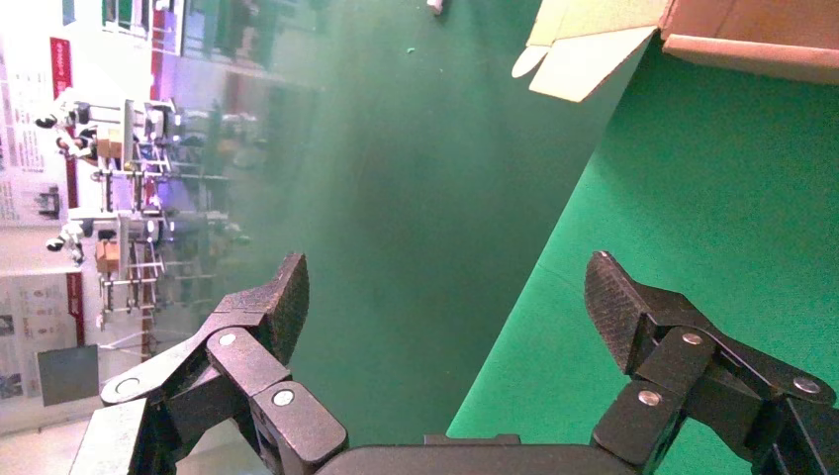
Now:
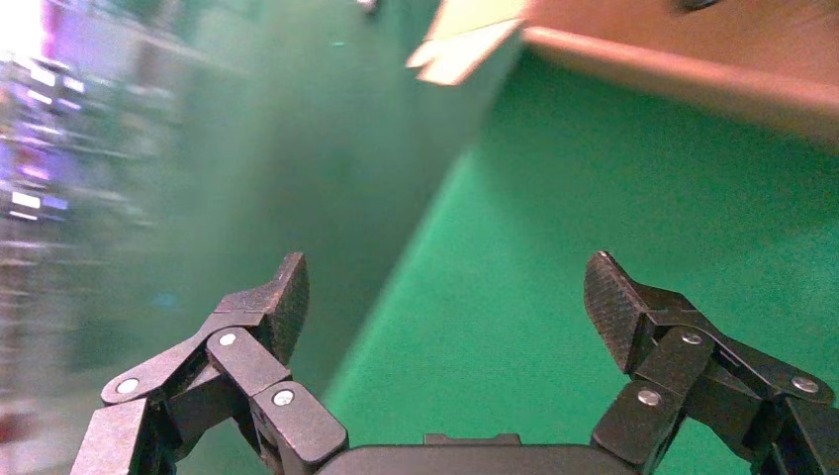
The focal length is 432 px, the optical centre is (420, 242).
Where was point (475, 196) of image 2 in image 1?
[604, 205]
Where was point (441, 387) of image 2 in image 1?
[578, 400]
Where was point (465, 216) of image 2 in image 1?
[593, 226]
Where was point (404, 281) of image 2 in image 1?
[528, 294]
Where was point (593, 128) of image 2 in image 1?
[744, 125]
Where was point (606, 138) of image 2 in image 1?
[763, 135]
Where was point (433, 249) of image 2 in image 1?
[559, 261]
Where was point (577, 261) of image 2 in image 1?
[734, 270]
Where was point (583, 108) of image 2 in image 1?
[730, 105]
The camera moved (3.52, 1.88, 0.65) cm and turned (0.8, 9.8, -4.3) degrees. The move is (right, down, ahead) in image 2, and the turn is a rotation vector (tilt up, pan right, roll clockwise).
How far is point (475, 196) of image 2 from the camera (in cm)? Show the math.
Same point in image 1: (604, 205)
Lens distortion: small
Corrected for the turn = (604, 205) rotated by (-0.8, -9.8, 4.3) degrees = (524, 223)
Parallax in x = 524 - 475 = 49 px
Pixels from centre = 524 - 420 = 104 px
Depth = (focal length * move right - pixels from centre * move ahead) / parallax = (432 * 3.52 - 104 * 0.65) / 49 = (1520.64 - 67.6) / 49 = 1453.04 / 49 = 29.7 cm
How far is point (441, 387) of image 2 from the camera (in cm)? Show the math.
Same point in image 1: (578, 400)
Lens distortion: small
Corrected for the turn = (578, 400) rotated by (-0.8, -9.8, 4.3) degrees = (487, 408)
Parallax in x = 487 - 441 = 46 px
Pixels from centre = 487 - 420 = 67 px
Depth = (focal length * move right - pixels from centre * move ahead) / parallax = (432 * 3.52 - 67 * 0.65) / 46 = (1520.64 - 43.55) / 46 = 1477.09 / 46 = 32.1 cm
